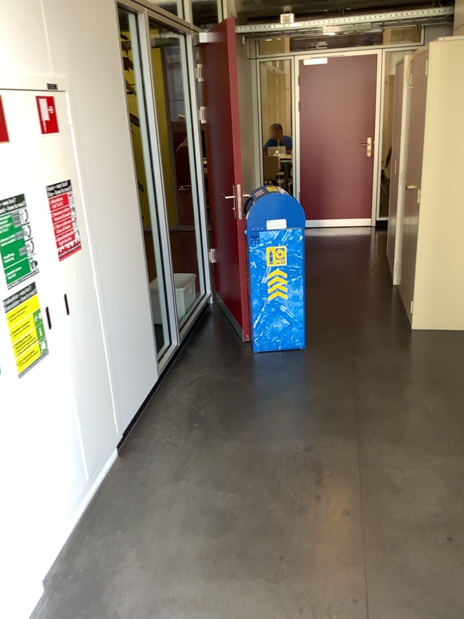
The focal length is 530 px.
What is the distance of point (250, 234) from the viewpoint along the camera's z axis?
3.45m

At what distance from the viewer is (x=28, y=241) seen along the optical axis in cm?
180

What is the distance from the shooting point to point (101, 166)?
7.97 ft

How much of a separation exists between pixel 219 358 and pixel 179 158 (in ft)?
5.45

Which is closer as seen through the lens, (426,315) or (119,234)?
(119,234)

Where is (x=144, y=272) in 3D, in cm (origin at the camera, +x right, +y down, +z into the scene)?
(-50, -21, 306)

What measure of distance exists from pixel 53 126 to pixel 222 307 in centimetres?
258

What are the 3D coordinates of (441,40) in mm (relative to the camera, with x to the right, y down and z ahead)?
(1286, -1650, 3249)

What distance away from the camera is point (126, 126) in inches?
108

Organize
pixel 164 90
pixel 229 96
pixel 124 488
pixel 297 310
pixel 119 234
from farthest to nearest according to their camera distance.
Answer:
1. pixel 164 90
2. pixel 297 310
3. pixel 229 96
4. pixel 119 234
5. pixel 124 488

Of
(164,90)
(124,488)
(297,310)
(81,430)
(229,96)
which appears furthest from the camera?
(164,90)

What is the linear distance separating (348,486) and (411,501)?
0.86 feet

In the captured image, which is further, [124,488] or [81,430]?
[124,488]

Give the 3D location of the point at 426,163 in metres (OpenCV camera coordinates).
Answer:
(1.28, -0.96, 3.49)

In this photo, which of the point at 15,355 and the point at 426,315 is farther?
the point at 426,315

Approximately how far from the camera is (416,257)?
12.3 ft

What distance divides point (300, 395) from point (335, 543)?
1.13 meters

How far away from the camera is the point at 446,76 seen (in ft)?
10.7

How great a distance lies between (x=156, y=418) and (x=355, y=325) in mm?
1769

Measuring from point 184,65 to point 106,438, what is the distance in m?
2.78

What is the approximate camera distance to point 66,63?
81.3 inches

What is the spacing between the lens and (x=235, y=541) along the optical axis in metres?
2.08

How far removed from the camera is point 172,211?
4.24 m
